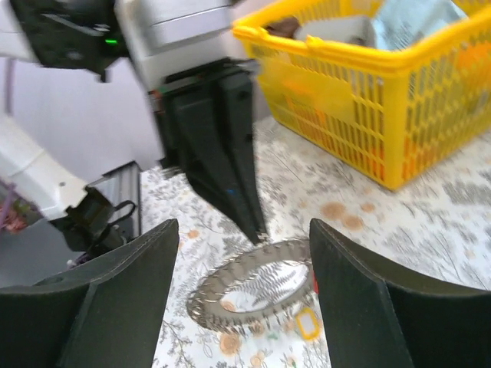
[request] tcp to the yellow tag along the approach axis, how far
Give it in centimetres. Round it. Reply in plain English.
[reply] The remaining forward travel before the fingers are even with the yellow tag is 4 cm.
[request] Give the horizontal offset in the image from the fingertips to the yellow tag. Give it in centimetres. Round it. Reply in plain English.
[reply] Seen from the wrist camera, the yellow tag is offset from the fingertips by 8 cm right.
